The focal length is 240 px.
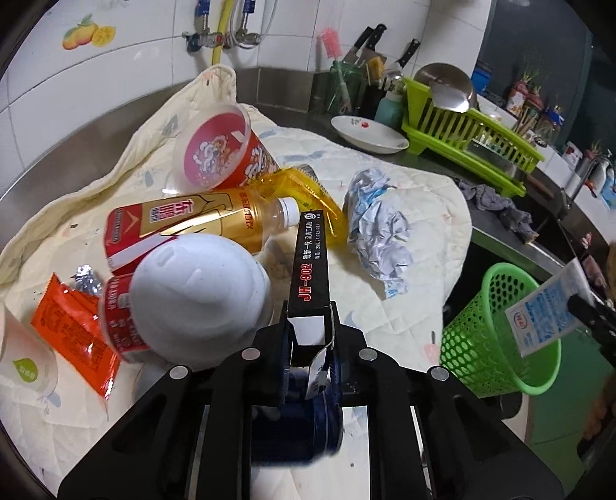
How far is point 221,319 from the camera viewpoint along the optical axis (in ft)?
0.37

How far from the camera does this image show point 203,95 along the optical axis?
36.1 cm

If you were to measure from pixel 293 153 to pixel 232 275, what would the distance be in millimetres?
300

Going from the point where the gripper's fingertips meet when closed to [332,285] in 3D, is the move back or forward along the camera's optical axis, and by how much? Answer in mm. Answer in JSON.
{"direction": "forward", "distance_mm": 90}

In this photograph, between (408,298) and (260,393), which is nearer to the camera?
(260,393)

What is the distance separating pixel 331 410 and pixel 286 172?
0.20 meters

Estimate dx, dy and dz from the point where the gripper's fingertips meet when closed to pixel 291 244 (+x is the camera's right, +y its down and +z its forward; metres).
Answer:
(-0.019, -0.039, 0.115)

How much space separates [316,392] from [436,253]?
24.7cm

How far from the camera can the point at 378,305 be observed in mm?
212

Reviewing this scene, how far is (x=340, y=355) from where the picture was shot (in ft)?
0.27

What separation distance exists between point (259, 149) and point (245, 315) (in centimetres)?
15.6

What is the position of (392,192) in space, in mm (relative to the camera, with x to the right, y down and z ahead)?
(127, -86, 343)

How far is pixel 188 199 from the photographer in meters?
0.17

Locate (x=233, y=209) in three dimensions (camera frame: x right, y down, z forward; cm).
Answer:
(-6.1, -3.1, 18.1)

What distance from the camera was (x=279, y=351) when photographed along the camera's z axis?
7.9cm

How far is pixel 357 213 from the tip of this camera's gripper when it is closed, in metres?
0.11

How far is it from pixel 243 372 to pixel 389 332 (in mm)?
162

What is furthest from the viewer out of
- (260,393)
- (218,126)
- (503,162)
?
(503,162)

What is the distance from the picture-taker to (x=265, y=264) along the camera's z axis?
0.23 meters

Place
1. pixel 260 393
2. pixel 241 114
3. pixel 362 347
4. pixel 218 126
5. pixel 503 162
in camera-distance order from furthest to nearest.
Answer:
pixel 503 162
pixel 218 126
pixel 241 114
pixel 362 347
pixel 260 393

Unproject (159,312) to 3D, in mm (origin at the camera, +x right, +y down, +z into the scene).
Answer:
(-80, 34, 104)

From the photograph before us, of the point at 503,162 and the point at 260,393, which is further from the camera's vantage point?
the point at 503,162

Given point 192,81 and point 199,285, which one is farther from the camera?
point 192,81

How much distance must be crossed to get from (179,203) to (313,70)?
595 millimetres

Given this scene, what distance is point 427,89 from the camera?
372 millimetres

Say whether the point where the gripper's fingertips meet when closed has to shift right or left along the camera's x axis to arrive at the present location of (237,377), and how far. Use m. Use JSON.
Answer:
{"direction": "left", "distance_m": 0.022}

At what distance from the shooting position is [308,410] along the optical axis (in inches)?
3.73
